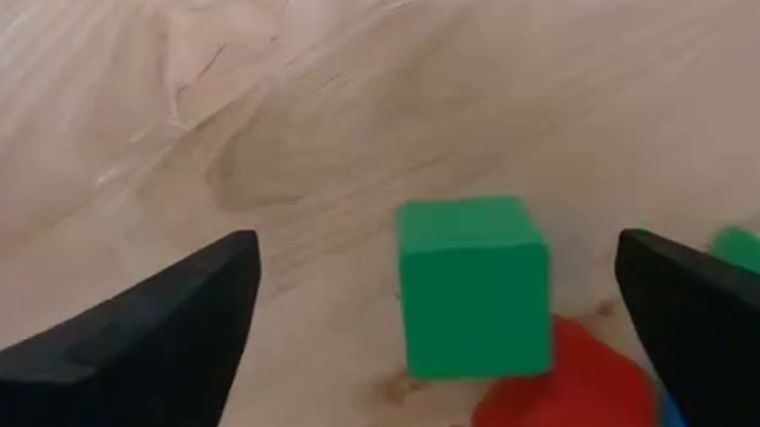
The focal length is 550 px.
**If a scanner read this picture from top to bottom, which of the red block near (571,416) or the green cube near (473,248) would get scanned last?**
the red block

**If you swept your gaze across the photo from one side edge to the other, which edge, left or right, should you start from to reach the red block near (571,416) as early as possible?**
right

